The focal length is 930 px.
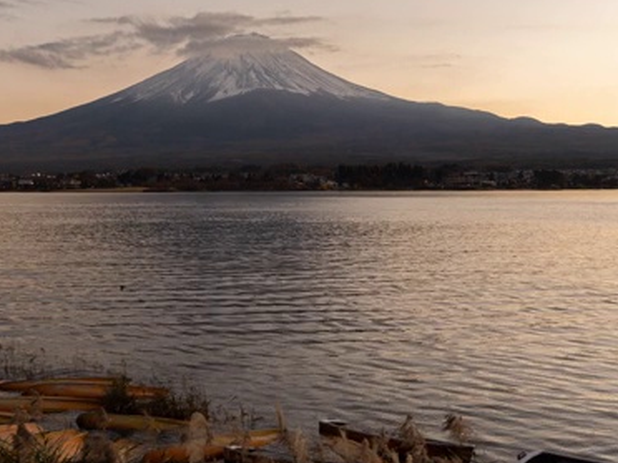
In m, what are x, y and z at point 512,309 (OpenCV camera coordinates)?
(7.63, 2.95, 35.85)

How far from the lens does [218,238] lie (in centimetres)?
7589

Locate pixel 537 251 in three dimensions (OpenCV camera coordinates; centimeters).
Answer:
(1545, 138, 6489)

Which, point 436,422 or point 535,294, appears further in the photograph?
point 535,294

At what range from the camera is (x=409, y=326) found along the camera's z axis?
31.3 m

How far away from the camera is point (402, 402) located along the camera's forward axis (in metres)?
20.2

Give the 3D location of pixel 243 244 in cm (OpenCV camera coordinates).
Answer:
(-487, 99, 6878)

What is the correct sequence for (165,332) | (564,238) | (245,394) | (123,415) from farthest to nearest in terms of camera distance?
1. (564,238)
2. (165,332)
3. (245,394)
4. (123,415)

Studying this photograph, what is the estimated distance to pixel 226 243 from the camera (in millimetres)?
70282

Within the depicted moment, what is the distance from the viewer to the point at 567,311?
3556 centimetres

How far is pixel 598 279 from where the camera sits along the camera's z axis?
155ft

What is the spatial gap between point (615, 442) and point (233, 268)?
35.3 metres

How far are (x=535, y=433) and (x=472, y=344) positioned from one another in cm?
1010

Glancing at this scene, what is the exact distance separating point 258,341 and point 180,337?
2.59m

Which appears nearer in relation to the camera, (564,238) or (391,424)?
(391,424)

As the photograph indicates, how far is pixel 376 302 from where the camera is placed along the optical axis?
123ft

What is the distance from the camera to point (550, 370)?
23.8 m

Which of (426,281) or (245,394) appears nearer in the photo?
(245,394)

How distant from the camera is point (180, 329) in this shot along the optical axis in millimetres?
30477

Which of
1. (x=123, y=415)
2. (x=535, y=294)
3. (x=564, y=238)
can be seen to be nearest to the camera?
(x=123, y=415)

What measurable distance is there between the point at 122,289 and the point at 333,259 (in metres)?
19.0

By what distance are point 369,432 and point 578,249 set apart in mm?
53971

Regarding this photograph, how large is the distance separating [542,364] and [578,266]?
30977mm
